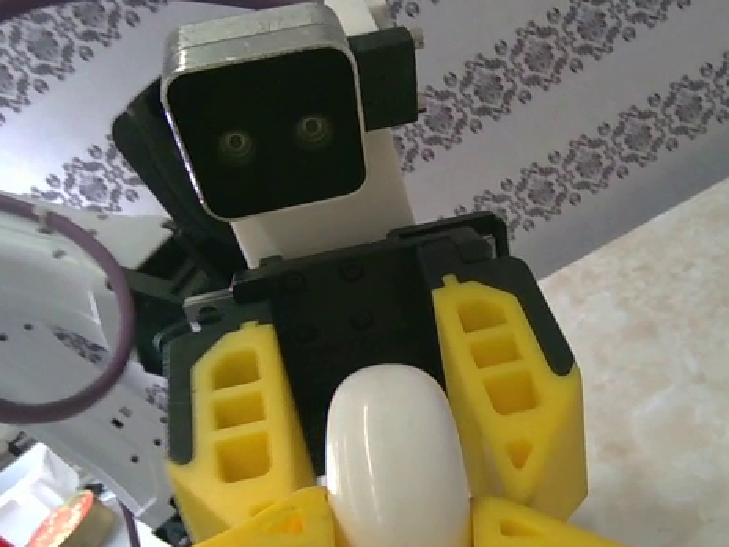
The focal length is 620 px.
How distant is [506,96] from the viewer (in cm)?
65.5

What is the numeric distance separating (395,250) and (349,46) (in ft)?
0.182

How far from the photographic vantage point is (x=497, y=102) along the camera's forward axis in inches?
25.85

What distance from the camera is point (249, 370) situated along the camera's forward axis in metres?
0.145

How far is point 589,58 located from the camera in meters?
0.640

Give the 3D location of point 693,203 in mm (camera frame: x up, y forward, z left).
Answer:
(74, 635, -347)

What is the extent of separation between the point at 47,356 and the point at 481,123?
474 millimetres

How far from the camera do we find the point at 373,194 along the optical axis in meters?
0.179

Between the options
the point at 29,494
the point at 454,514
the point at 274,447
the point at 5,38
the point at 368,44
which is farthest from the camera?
the point at 29,494

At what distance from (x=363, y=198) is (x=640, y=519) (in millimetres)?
325

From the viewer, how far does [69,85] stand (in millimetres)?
645

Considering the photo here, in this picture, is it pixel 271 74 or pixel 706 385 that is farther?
pixel 706 385

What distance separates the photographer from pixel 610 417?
46.6 centimetres

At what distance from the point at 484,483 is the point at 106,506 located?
814mm

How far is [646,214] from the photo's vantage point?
0.707 meters

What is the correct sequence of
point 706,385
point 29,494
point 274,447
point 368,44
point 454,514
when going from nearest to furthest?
1. point 454,514
2. point 274,447
3. point 368,44
4. point 706,385
5. point 29,494

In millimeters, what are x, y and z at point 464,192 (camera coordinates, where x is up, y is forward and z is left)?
(91, 695, -113)

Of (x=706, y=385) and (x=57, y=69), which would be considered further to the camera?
(x=57, y=69)

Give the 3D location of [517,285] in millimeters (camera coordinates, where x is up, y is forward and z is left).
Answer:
(-3, 153, -38)

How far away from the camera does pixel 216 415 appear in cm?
13.2

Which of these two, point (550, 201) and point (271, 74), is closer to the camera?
point (271, 74)

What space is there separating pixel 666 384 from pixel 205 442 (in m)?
0.430
